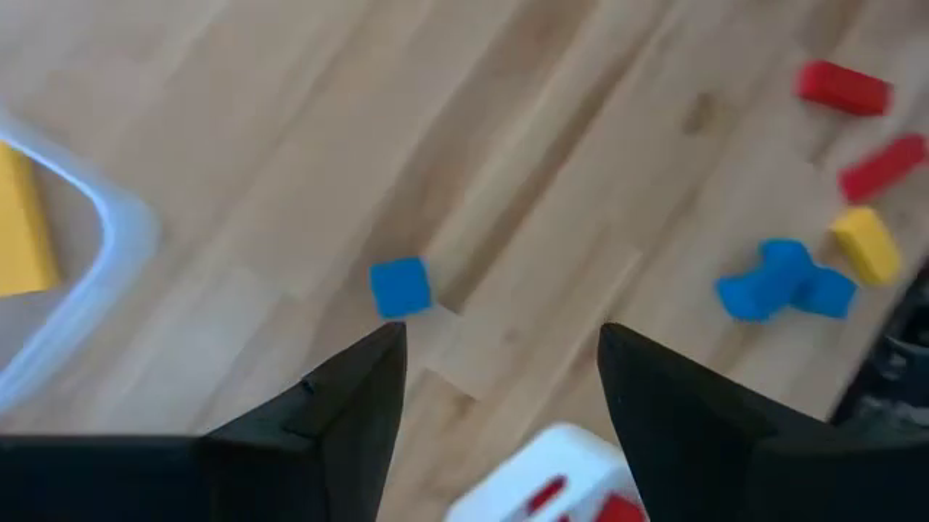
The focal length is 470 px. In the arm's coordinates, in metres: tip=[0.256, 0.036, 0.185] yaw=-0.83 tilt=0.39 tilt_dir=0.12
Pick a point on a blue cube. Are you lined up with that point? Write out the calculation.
Blue cube: at (399, 284)
Going straight down, the gripper lands at: (417, 287)
Error right in the picture ≈ -0.010 m
Error up in the picture ≈ 0.001 m
Picture right, in the arm's axes = (cos(yaw), sin(yaw)) = (cos(-0.83), sin(-0.83)) = (0.675, -0.738)
Picture up, in the arm's axes = (-sin(yaw), cos(yaw)) = (0.738, 0.675)
Move = error right × picture right + error up × picture up = -0.010 × (0.675, -0.738) + 0.001 × (0.738, 0.675) = (-0.006, 0.008) m
New position = tip + move = (0.256, 0.036) + (-0.006, 0.008) = (0.250, 0.044) m
Length of the move = √((-0.006)² + 0.008²) = 0.010 m
Lined up (within 0.02 m)? 0.010 < 0.02, so yes
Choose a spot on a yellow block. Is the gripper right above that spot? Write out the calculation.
Yellow block: at (22, 238)
Going straight down, the gripper lands at: (417, 287)
Error right in the picture ≈ -0.202 m
Error up in the picture ≈ 0.029 m
Picture right, in the arm's axes = (cos(yaw), sin(yaw)) = (cos(-0.83), sin(-0.83)) = (0.675, -0.738)
Picture up, in the arm's axes = (-sin(yaw), cos(yaw)) = (0.738, 0.675)
Move = error right × picture right + error up × picture up = -0.202 × (0.675, -0.738) + 0.029 × (0.738, 0.675) = (-0.115, 0.169) m
New position = tip + move = (0.256, 0.036) + (-0.115, 0.169) = (0.141, 0.205) m
Length of the move = √((-0.115)² + 0.169²) = 0.204 m
Lined up (within 0.02 m)? 0.204 ≥ 0.02, so no
